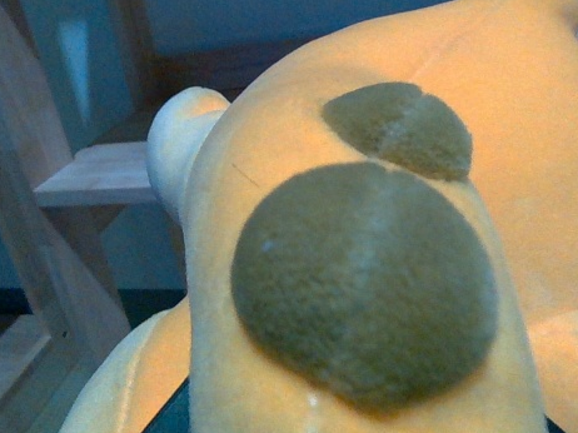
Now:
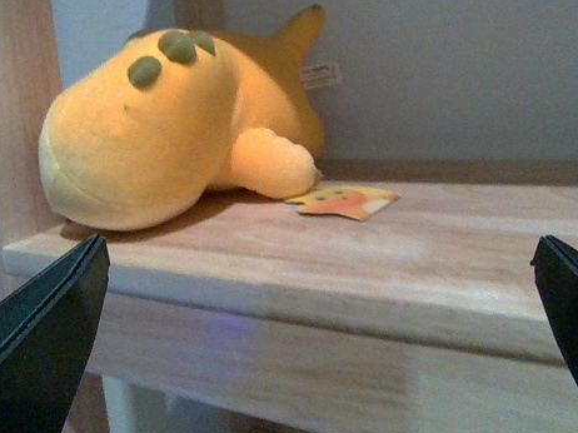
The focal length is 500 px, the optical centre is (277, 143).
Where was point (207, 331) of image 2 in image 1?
out of view
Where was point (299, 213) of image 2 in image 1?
out of view
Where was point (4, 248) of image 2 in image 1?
out of view
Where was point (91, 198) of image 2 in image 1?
out of view
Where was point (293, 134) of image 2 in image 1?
out of view
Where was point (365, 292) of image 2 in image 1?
out of view
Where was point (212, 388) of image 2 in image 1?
out of view
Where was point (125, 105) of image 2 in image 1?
out of view
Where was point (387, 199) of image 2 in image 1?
out of view
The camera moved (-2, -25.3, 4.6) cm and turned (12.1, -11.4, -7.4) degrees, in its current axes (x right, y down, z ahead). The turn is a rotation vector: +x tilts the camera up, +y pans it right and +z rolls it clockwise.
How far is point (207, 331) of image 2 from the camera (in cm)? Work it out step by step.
Match in image 1: out of view, so can't triangulate
Estimated depth ≈ 24.1 cm
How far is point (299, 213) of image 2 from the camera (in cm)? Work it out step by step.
Match in image 1: out of view, so can't triangulate
Estimated depth ≈ 31.7 cm
